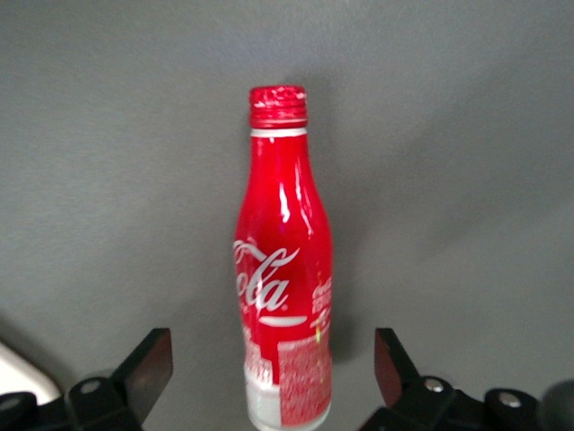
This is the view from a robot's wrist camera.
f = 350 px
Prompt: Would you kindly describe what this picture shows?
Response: A red Coca-Cola bottle with a red cap lies on a plain grey surface, with the black jaws of a gripper visible at the bottom left and right and a white object partly in view at the lower left edge.

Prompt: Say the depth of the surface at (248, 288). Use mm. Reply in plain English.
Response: 160 mm, roughly.

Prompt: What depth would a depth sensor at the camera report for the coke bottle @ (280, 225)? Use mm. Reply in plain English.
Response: 150 mm.

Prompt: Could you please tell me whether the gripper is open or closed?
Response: It is open.

